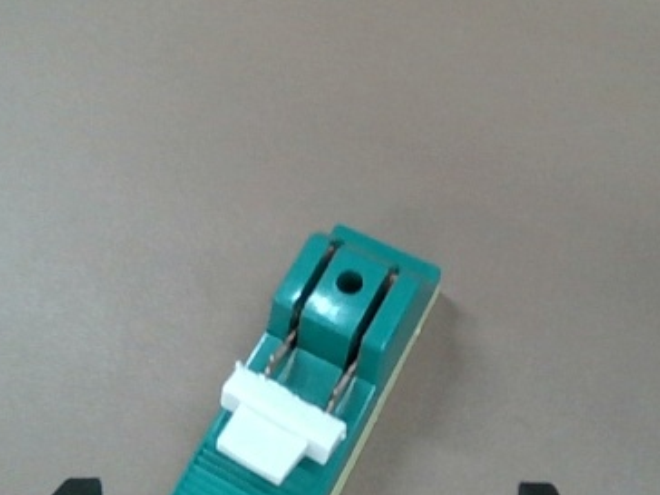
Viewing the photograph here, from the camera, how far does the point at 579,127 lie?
1.006 feet

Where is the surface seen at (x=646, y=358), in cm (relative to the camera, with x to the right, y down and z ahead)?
(11.8, 4.1, 25.7)

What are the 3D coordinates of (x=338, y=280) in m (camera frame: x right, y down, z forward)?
(0.003, 0.011, 0.230)

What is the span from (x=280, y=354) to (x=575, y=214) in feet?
0.45

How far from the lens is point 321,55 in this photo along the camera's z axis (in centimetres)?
33.4

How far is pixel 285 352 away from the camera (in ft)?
0.77

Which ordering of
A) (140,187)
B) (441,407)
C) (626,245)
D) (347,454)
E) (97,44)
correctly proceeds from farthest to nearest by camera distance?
(97,44)
(140,187)
(626,245)
(441,407)
(347,454)

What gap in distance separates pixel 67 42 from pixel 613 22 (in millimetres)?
265

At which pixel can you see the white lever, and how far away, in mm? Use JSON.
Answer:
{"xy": [281, 416], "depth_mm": 207}

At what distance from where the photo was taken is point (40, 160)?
316 mm

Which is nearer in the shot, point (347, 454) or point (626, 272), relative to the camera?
point (347, 454)

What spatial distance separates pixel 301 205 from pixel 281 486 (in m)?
0.12

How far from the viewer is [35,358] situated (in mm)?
273

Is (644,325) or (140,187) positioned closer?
(644,325)

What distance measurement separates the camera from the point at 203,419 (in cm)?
25.8

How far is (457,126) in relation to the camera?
0.31 m

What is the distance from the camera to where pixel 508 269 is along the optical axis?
277 millimetres

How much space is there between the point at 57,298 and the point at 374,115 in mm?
155
